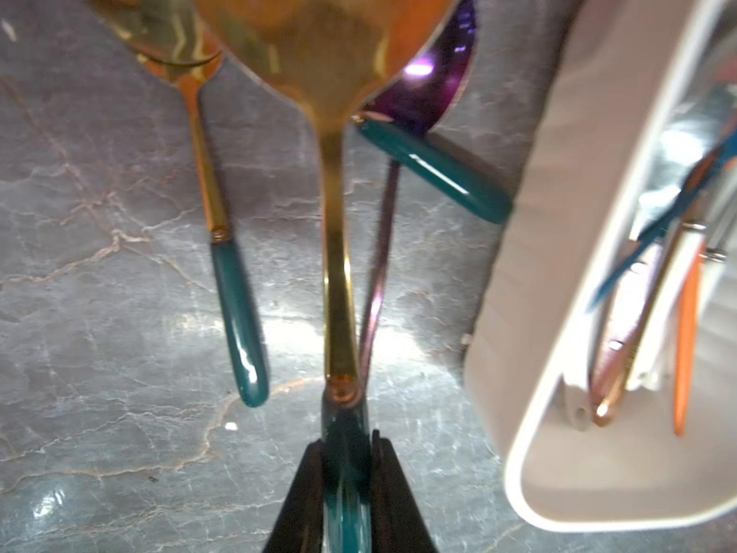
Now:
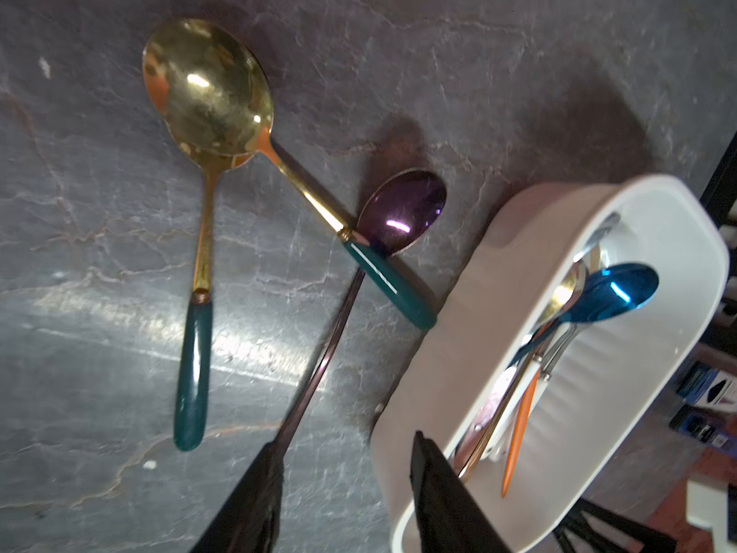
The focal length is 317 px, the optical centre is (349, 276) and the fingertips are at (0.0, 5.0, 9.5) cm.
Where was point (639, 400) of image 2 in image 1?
out of view
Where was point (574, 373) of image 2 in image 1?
out of view
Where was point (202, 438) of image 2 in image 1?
[270, 394]
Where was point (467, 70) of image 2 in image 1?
out of view
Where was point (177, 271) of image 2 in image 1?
[192, 215]
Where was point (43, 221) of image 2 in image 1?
[61, 193]
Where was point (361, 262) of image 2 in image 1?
[393, 152]
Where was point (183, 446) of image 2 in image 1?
[252, 403]
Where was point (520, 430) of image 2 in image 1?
[688, 339]
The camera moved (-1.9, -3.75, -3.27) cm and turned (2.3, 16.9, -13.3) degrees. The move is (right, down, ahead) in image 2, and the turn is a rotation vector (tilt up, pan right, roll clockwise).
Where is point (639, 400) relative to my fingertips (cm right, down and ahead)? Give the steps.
Match in image 1: out of view, so can't triangulate
Depth by eye ≈ 22.1 cm
Right of the camera ≈ 20.3 cm
Down from the camera ≈ 8.1 cm
Offset = (right, down, depth) − fingertips = (20.3, 8.1, 22.1) − (0.0, 5.0, 9.5) = (20.3, 3.1, 12.6) cm
If I closed now, would that point be between the fingertips? no
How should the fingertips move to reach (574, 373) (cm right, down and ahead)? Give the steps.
Match in image 1: out of view, so can't triangulate
Depth by eye ≈ 25.7 cm
Right of the camera ≈ 18.3 cm
Down from the camera ≈ 7.3 cm
Offset = (right, down, depth) − fingertips = (18.3, 7.3, 25.7) − (0.0, 5.0, 9.5) = (18.3, 2.3, 16.2) cm
If I closed now, would that point be between the fingertips? no
